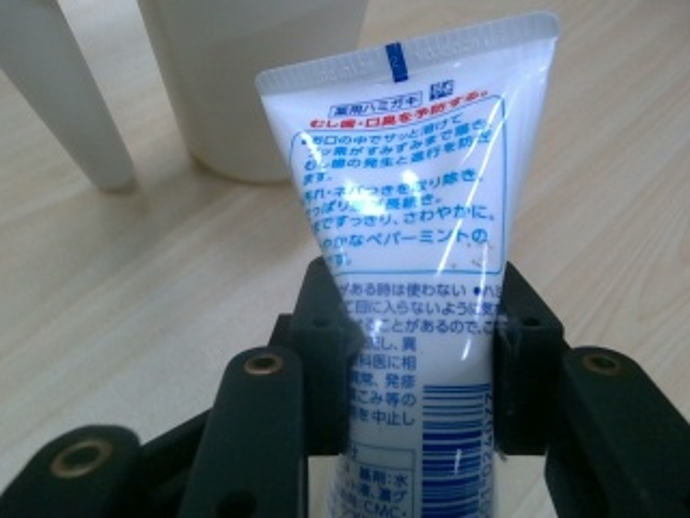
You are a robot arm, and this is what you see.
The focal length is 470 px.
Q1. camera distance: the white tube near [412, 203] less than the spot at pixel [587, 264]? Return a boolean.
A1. True

